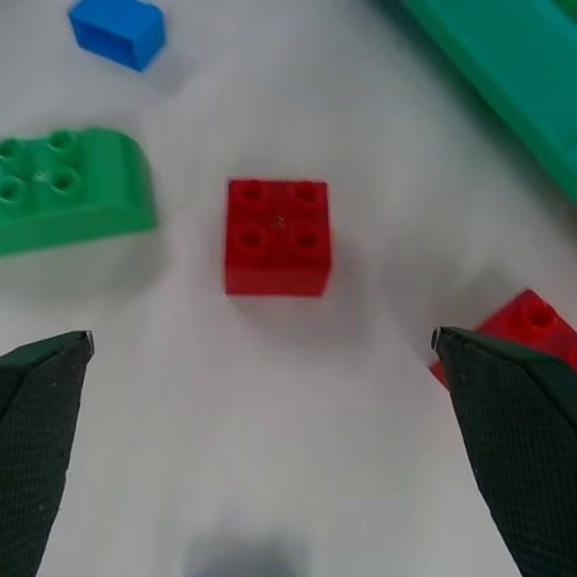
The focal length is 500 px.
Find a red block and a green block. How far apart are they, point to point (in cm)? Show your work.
Red block: at (278, 225), depth: about 15.1 cm
Green block: at (61, 187), depth: about 15.6 cm
Offset in the image plane: about 6.9 cm
Depth offset = 15.6 - 15.1 = 0.5 cm
Distance = sqrt(offset in the image plane^2 + depth offset^2) = sqrt(6.9^2 + 0.5^2) = 6.9 cm
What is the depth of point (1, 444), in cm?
6.5
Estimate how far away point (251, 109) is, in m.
0.19
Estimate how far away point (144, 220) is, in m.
0.17
